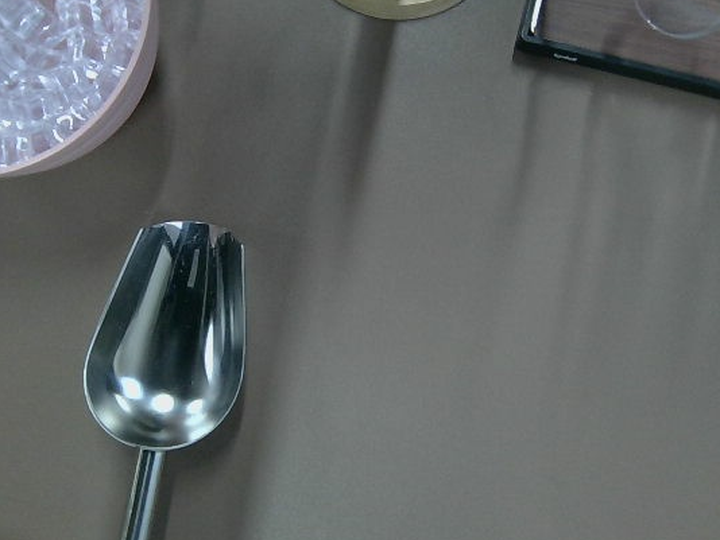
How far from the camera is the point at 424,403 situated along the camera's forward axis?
0.424 meters

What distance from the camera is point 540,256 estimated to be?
0.428m

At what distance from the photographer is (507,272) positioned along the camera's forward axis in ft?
1.404

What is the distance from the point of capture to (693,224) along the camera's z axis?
1.411 ft

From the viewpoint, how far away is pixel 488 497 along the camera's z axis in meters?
0.422

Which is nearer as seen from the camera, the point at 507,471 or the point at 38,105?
the point at 38,105

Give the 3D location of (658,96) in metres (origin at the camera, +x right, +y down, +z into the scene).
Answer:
(0.206, -0.120, 0.434)

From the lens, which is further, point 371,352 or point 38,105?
point 371,352

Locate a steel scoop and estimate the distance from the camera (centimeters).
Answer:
[169, 341], 39.6 centimeters

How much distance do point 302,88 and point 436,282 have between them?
16.3 centimetres

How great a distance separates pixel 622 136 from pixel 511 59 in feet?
0.303

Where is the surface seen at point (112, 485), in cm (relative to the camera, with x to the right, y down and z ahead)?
(-16.8, 14.6, 42.0)

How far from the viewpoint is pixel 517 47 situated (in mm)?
433

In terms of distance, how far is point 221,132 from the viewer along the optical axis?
16.93 inches

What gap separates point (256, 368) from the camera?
0.424 m

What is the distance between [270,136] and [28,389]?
24.0 cm

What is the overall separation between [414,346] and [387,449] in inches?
2.81

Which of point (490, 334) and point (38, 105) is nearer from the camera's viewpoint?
point (38, 105)
